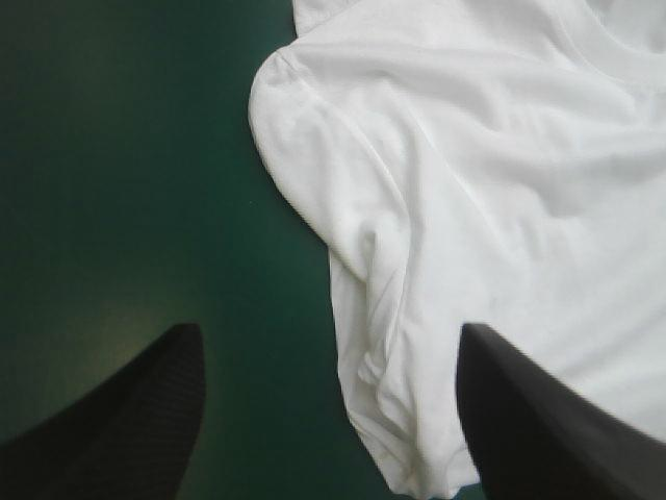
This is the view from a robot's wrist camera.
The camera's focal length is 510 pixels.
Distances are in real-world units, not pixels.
Euclidean distance pixel <553, 252> to pixel <610, 283> ... 1.4 in
distance camera to pixel <136, 168> ... 12.3 in
less depth (pixel <169, 443> vs pixel <257, 191>) ... pixel <169, 443>
pixel <553, 252> camera depth ... 11.8 in
pixel <169, 443> ↔ pixel <136, 168> distance ... 9.6 in
